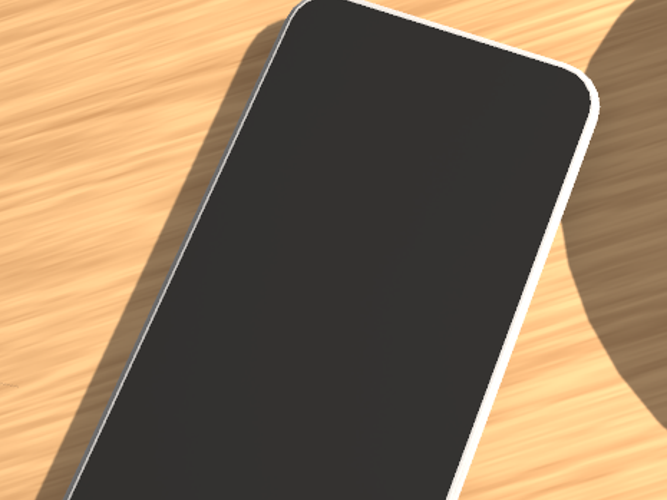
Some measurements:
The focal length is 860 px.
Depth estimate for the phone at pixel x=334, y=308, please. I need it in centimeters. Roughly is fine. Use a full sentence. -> Measured from the camera, the phone at pixel x=334, y=308 is 17 cm away.
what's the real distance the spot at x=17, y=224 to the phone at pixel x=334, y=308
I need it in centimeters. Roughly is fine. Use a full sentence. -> A string stretched from the spot at x=17, y=224 to the phone at pixel x=334, y=308 would measure 8 cm.
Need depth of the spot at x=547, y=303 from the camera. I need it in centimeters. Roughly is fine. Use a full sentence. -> Measured from the camera, the spot at x=547, y=303 is 17 cm away.
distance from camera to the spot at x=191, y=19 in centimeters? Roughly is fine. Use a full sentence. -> In this image, the depth of the spot at x=191, y=19 is roughly 20 cm.
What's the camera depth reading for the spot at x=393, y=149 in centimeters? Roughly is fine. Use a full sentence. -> The spot at x=393, y=149 is at a depth of 18 cm.
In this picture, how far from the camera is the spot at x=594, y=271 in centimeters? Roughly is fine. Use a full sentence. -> The estimated depth of the spot at x=594, y=271 from the camera is 17 cm.
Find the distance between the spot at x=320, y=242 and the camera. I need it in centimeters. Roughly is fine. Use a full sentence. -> The scene depth at the spot at x=320, y=242 is 17 cm.
